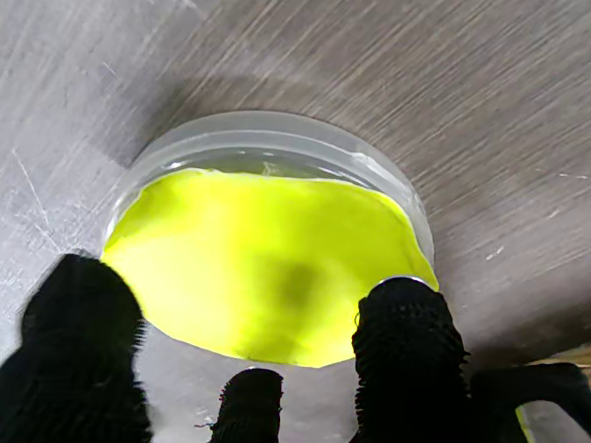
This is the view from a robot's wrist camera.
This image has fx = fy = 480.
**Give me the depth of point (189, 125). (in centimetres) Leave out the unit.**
11.4

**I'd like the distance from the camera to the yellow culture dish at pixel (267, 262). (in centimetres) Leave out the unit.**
10.3

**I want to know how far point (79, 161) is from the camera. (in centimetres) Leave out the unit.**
13.2

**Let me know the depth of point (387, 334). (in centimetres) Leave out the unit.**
8.1

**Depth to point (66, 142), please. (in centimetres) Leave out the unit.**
12.8

